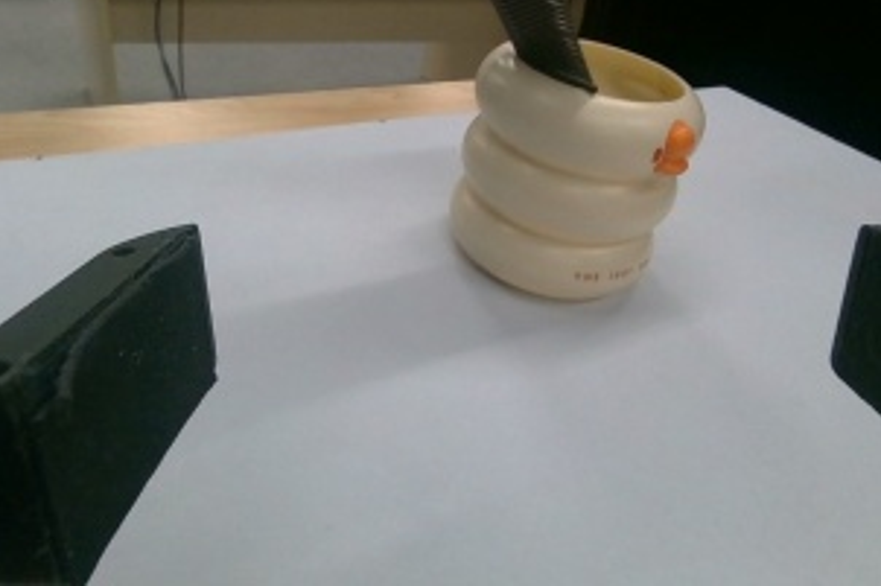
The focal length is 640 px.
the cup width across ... 3.8 inches
